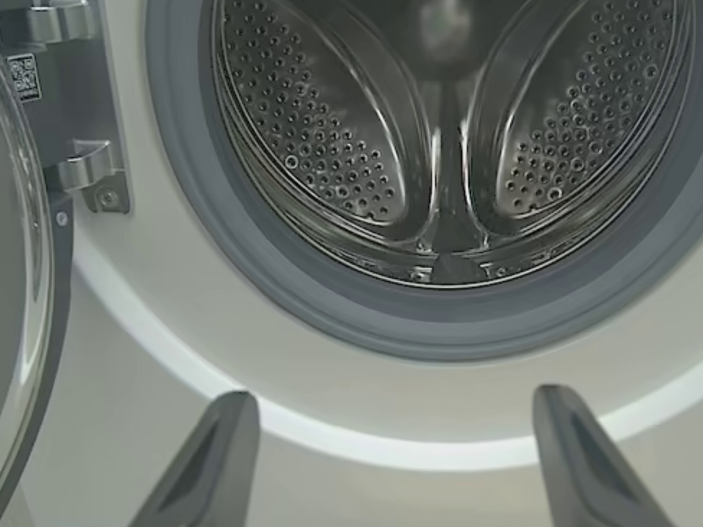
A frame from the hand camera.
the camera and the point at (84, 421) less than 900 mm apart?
Yes
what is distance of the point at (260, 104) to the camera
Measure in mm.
Approx. 429 mm
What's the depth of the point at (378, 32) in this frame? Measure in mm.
Approx. 418 mm
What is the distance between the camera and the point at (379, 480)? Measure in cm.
Approx. 47.0 cm
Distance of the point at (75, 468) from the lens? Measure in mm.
Approx. 493 mm
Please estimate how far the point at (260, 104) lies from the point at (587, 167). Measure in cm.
Approx. 19.9 cm
